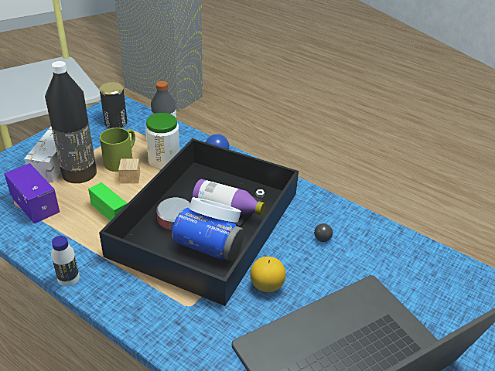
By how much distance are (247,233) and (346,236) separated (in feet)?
0.762

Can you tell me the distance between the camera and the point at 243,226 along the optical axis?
130.9 cm

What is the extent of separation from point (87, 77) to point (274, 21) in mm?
2074

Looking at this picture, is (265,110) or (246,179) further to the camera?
(265,110)

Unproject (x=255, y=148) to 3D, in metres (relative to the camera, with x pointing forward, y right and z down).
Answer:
(2.849, 0.042, -0.193)

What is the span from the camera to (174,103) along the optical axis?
1.481 metres

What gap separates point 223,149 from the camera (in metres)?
1.425

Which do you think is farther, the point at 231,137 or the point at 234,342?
the point at 231,137

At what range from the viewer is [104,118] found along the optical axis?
160.3 centimetres

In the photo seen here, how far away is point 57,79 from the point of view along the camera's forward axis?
1.256 m

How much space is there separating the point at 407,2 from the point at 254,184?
10.532 feet

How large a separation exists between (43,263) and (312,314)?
0.585 m

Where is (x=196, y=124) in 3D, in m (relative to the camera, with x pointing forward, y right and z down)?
(2.995, -0.278, -0.328)

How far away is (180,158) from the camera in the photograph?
4.639 feet

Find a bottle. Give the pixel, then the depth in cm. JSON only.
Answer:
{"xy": [70, 127], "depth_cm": 130.9}

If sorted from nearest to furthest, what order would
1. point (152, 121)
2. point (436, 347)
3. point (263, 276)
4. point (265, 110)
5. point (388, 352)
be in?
point (436, 347)
point (388, 352)
point (263, 276)
point (152, 121)
point (265, 110)

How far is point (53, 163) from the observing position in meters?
1.397

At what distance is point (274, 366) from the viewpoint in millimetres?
1012
